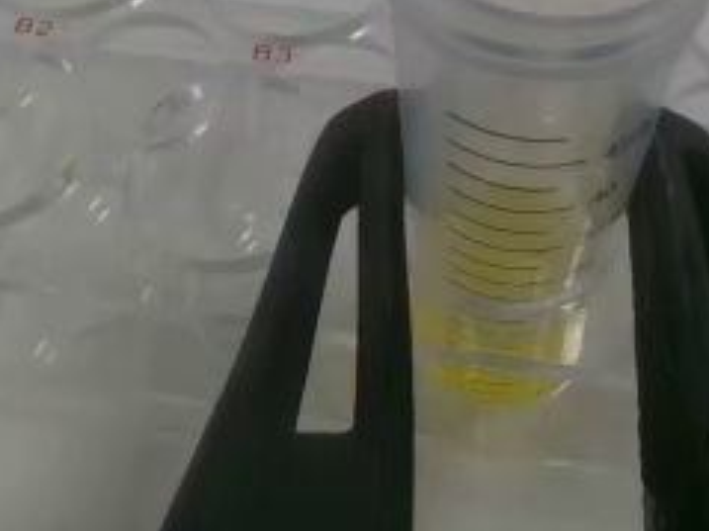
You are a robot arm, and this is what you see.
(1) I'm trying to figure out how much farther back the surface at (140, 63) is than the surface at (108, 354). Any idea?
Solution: 3.1 centimetres
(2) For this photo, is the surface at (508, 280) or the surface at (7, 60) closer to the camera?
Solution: the surface at (508, 280)
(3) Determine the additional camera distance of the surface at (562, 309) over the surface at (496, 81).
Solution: 3.7 centimetres
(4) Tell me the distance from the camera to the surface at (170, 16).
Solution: 23.5 centimetres
